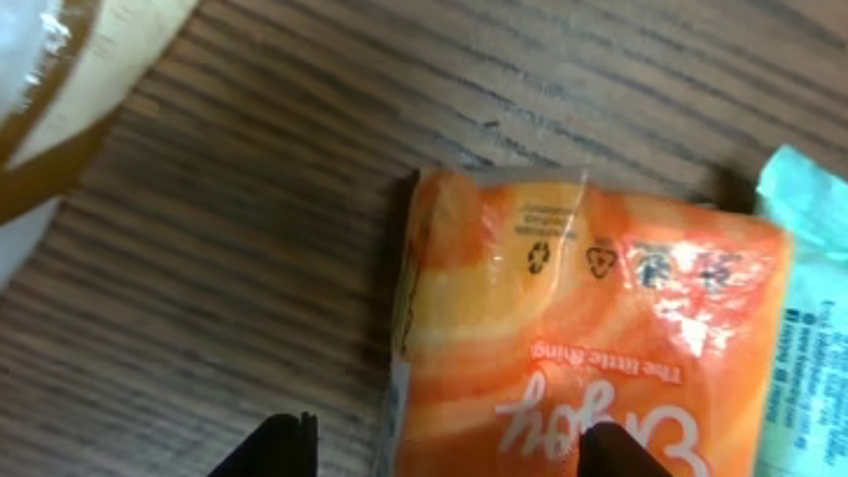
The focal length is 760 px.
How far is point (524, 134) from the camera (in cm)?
12.7
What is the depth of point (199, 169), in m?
0.121
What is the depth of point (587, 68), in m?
0.127
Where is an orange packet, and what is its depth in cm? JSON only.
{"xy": [589, 300], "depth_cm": 10.1}
